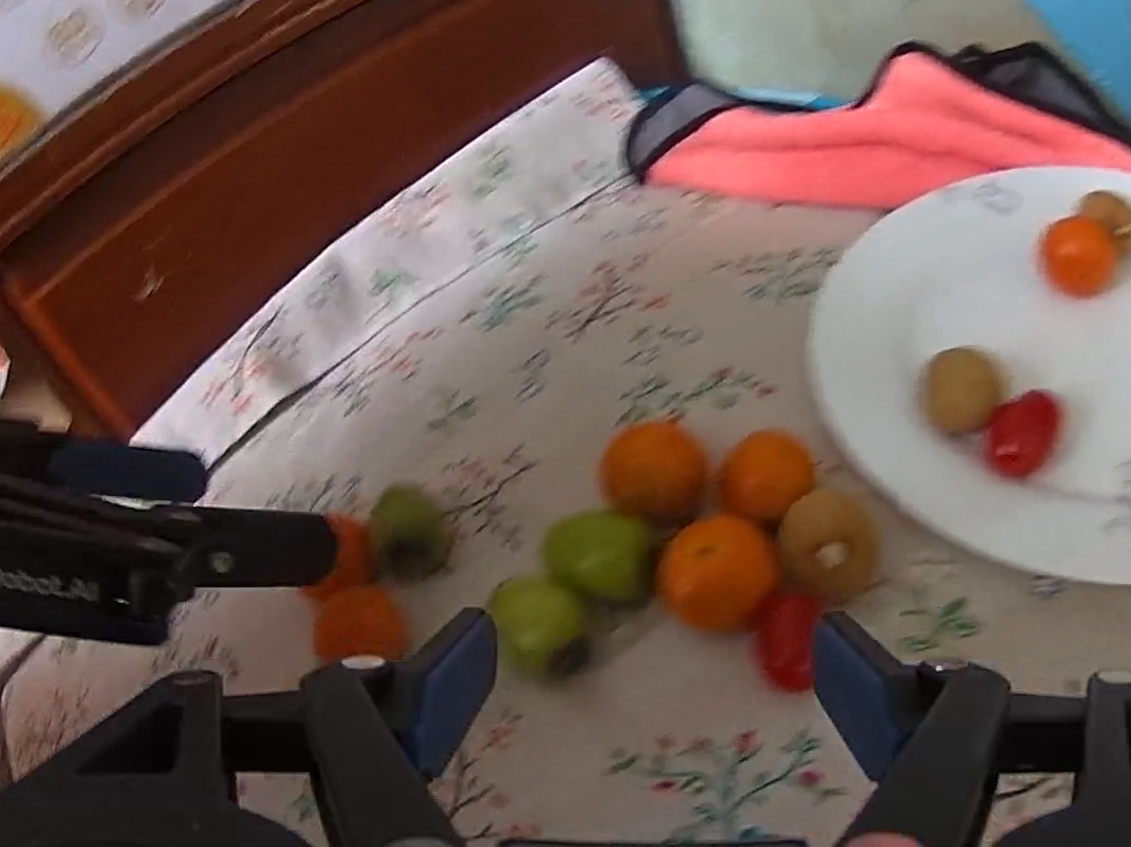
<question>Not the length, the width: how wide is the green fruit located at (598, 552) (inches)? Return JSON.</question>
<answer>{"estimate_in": 1.3}</answer>
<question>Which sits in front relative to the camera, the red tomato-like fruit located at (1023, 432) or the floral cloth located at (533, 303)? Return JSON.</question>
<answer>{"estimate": "red tomato-like fruit"}</answer>
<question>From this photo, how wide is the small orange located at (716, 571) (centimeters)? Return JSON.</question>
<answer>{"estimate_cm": 3.0}</answer>
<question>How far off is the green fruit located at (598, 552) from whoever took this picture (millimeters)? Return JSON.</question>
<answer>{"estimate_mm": 221}</answer>
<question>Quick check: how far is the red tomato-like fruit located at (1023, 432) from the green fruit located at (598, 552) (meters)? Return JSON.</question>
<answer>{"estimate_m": 0.127}</answer>
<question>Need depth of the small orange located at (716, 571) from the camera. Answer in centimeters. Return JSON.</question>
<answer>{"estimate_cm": 20.5}</answer>
